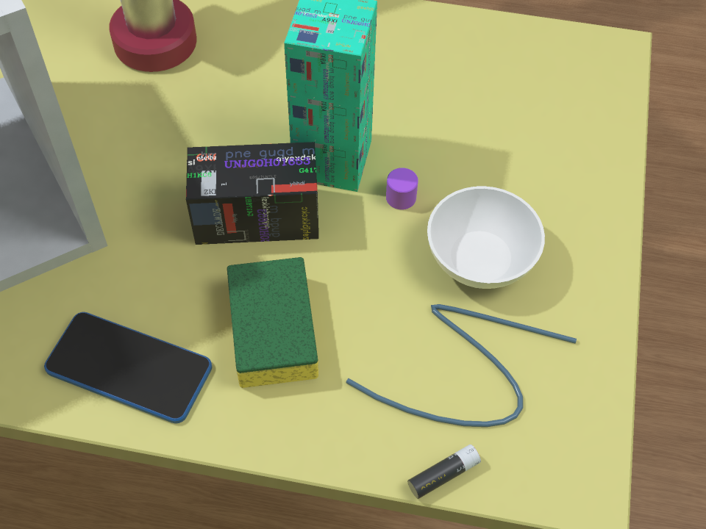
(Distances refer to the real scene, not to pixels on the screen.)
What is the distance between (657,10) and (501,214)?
4.126ft

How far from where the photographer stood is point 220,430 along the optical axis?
91.6 centimetres

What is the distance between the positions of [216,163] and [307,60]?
5.60 inches

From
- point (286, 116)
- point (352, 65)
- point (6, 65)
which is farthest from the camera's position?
point (286, 116)

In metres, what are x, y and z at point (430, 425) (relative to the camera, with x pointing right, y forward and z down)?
(0.070, 0.922, 0.146)

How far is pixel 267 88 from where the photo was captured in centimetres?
113.8

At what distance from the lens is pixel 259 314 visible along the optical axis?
3.081 feet

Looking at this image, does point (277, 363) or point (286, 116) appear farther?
point (286, 116)

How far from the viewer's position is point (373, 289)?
998mm

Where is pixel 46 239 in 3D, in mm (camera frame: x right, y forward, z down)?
(-301, 1005, -24)

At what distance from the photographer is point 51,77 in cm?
114.3

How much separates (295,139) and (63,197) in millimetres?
243

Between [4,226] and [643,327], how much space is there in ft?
3.529

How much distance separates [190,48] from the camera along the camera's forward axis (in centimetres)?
115.0

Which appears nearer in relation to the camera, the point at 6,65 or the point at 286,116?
the point at 6,65

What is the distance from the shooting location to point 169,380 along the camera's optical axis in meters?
0.934

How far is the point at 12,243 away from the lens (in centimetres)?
100.3
